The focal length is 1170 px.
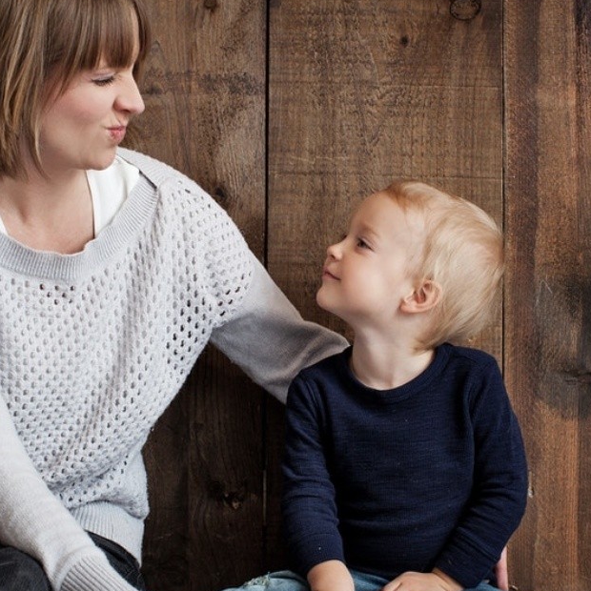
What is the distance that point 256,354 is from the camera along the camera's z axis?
5.43ft

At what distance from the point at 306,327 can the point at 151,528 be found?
1.26 feet

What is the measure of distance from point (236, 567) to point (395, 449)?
33 centimetres

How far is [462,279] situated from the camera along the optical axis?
156 cm

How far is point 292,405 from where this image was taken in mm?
1598

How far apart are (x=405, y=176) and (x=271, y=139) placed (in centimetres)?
20

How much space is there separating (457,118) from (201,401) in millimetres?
560

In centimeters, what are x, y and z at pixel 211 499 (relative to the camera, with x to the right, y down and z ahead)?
(-12, 30, 172)

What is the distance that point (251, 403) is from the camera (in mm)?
1725

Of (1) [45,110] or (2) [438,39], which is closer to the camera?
(1) [45,110]

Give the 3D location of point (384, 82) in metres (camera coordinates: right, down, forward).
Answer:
(0.13, -0.31, 1.72)

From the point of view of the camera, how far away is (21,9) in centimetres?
141

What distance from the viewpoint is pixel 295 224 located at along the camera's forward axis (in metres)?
1.72

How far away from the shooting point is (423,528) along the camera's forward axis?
155cm

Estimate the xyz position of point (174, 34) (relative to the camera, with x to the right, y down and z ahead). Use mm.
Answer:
(-177, -382, 1735)

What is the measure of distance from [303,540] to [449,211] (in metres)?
0.48

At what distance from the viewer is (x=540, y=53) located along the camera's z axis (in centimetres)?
171

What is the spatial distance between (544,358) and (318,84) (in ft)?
1.71

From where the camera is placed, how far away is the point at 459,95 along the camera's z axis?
171 centimetres
